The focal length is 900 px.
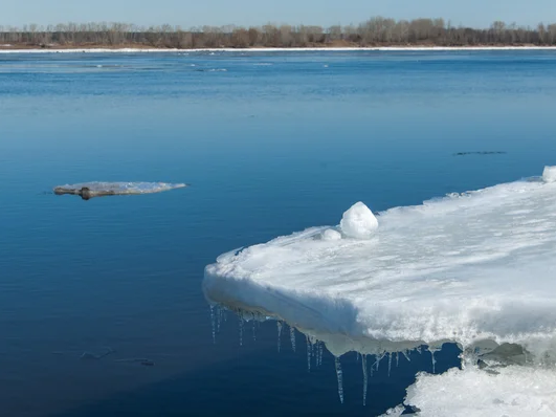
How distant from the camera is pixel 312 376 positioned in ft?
21.3

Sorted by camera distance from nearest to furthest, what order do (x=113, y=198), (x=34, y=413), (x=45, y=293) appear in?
(x=34, y=413) → (x=45, y=293) → (x=113, y=198)

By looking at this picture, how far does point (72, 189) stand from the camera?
12.7 metres

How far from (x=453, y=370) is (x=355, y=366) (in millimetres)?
1428

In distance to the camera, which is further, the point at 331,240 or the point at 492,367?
the point at 331,240

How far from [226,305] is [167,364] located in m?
1.43

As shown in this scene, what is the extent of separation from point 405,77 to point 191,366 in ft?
121

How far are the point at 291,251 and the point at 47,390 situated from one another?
1.98 metres

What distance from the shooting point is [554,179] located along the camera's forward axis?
9283 mm

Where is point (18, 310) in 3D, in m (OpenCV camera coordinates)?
(-2.25, 0.88, 7.73)

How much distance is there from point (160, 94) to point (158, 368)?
83.0ft

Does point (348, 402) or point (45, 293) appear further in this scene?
point (45, 293)

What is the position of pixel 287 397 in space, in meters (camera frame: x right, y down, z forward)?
(0.07, 1.31, 6.22)

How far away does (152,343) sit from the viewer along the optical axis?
23.0 feet

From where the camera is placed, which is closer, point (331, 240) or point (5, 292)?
point (331, 240)

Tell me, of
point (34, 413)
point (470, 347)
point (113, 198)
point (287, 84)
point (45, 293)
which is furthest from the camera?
point (287, 84)

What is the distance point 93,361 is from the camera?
6719 mm

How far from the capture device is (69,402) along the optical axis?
613 centimetres

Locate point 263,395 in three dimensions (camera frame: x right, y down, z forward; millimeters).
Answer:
(-103, 1307, 6265)

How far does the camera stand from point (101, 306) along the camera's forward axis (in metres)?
7.80

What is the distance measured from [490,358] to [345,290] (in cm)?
92

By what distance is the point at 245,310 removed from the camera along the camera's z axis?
5.39 metres

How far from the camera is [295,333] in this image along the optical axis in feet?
24.1
